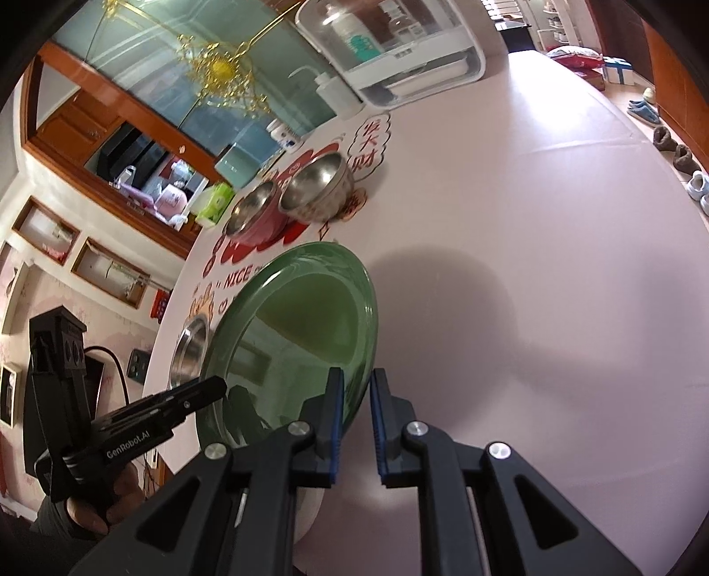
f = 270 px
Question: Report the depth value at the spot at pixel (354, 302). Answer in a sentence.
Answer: Looking through the camera, the spot at pixel (354, 302) is about 14.5 centimeters away.

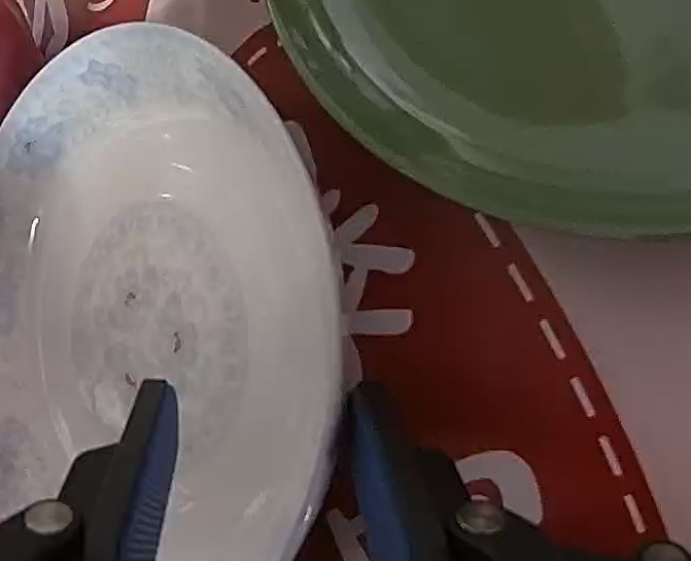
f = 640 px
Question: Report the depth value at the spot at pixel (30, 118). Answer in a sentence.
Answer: Looking through the camera, the spot at pixel (30, 118) is about 18.8 centimeters away.

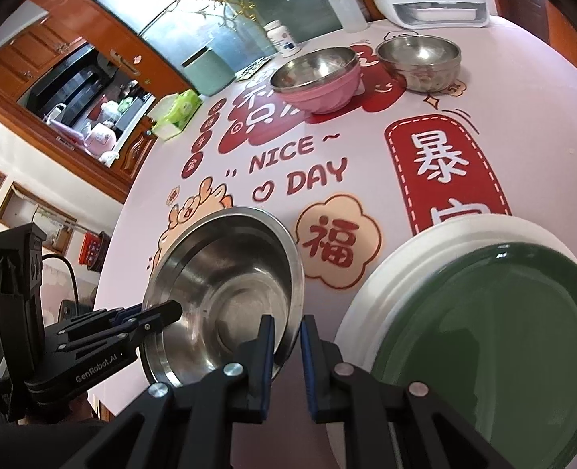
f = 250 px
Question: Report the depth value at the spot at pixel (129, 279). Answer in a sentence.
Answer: Looking through the camera, the spot at pixel (129, 279) is about 37.1 centimeters away.

